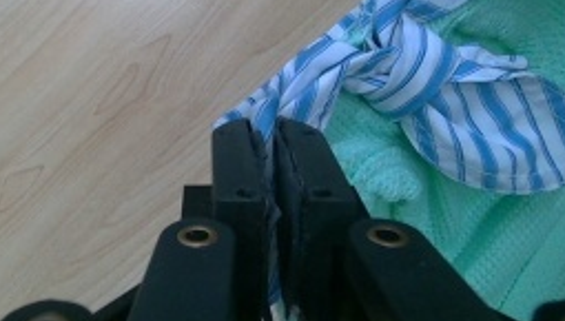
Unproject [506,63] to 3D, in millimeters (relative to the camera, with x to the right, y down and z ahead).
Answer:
(55, -24, 127)

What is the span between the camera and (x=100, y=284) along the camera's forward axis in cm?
20.5

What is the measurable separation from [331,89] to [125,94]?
176mm

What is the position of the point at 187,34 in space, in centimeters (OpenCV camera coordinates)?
(-5.3, -7.0, 25.9)

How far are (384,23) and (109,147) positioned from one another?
0.546 ft

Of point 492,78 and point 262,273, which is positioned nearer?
point 262,273

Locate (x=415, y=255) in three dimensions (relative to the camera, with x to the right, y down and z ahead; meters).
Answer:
(0.017, 0.013, 0.068)

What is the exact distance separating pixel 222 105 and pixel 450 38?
12.8cm

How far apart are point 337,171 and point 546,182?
8.2 cm

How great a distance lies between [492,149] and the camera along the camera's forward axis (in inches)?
4.92

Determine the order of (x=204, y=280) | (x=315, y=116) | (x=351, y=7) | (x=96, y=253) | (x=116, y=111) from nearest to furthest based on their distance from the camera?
(x=204, y=280) < (x=315, y=116) < (x=96, y=253) < (x=116, y=111) < (x=351, y=7)

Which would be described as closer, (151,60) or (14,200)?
(14,200)

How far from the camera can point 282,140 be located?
0.089 m

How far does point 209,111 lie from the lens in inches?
9.38

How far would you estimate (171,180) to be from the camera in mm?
224

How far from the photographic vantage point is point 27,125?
239 millimetres

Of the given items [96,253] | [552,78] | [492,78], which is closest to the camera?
[492,78]

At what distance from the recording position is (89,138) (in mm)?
235

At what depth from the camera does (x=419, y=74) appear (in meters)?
0.106

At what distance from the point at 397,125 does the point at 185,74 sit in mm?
155

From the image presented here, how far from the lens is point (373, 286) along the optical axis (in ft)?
0.209

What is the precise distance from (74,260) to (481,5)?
0.612ft

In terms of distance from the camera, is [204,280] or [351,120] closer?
[204,280]
